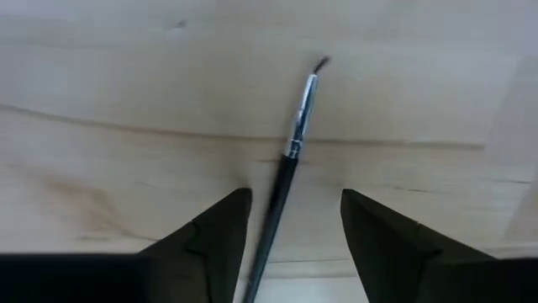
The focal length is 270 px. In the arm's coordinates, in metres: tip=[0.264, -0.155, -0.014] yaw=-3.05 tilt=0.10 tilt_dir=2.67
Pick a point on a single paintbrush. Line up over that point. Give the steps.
Single paintbrush: pixel (289, 160)
Where the gripper would land: (295, 199)
Gap right in the image ≈ -0.002 m
Gap up in the image ≈ 0.017 m
Image right, in the arm's axes = (cos(yaw), sin(yaw)) = (cos(-3.05), sin(-3.05)) = (-0.996, -0.091)
Image up, in the arm's axes = (-sin(yaw), cos(yaw)) = (0.091, -0.996)
Move = gap right × image right + gap up × image up = -0.002 × (-0.996, -0.091) + 0.017 × (0.091, -0.996) = (0.004, -0.017) m
New position = tip + move = (0.264, -0.155) + (0.004, -0.017) = (0.268, -0.172) m
Length of the move = √(0.004² + (-0.017)²) = 0.017 m
Lined up before moving (within 0.02 m)? 0.017 < 0.02, so yes
